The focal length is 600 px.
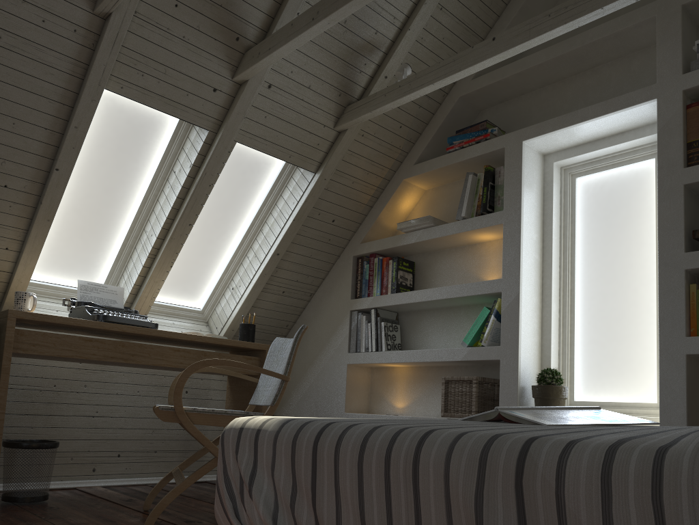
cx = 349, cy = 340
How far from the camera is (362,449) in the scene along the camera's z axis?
2.54 feet

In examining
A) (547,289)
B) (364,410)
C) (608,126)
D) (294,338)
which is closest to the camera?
(294,338)

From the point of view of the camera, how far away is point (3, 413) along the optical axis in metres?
2.42

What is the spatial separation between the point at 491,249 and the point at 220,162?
4.72 ft

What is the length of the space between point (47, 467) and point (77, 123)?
145cm

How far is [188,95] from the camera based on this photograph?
8.50 ft

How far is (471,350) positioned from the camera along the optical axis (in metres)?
2.92

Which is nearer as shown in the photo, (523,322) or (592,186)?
(523,322)

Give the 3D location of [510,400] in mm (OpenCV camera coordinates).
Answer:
(734, 271, 2730)

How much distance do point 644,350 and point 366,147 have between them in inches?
67.5

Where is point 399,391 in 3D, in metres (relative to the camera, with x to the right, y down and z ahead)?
(0.29, 0.29, 3.49)

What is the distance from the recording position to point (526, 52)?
3128mm

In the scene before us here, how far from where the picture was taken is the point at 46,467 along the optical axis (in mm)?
2605

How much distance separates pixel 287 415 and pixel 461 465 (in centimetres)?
330

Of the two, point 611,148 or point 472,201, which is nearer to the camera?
point 611,148

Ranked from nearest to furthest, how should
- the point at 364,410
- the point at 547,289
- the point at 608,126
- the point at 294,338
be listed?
the point at 294,338 → the point at 608,126 → the point at 547,289 → the point at 364,410

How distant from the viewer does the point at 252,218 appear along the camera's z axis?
136 inches

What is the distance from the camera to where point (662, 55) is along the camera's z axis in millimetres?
2416

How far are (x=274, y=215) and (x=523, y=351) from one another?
1.58 meters

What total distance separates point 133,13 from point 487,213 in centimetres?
176

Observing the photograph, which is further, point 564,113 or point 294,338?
point 564,113

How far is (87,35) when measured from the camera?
7.42 feet

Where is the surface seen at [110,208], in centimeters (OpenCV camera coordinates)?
(-122, -67, 308)
